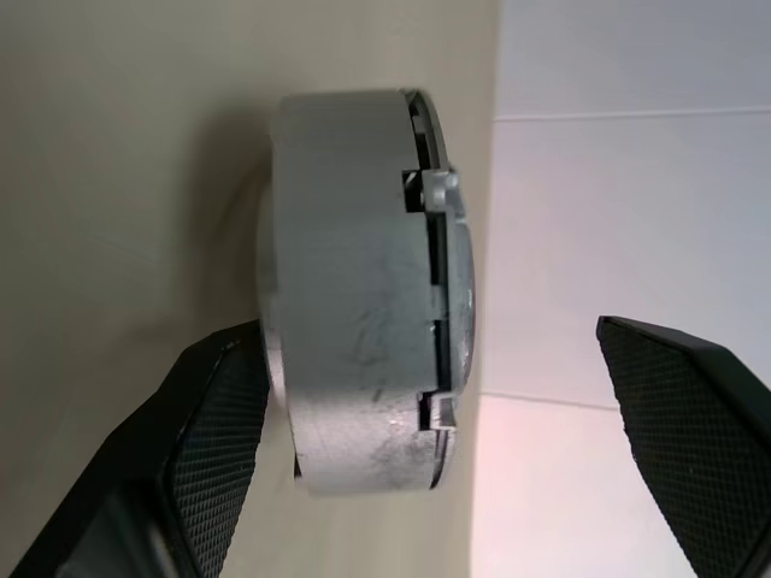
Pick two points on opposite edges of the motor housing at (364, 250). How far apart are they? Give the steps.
Actual span ~ 8.5 cm
Endpoints: (355, 91), (378, 490)
Span in pixels = sqrt((378 - 355)**2 + (490 - 91)**2) = 400 px
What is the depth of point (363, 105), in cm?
9.8
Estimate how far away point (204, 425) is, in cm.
6.5
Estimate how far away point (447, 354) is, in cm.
8.2
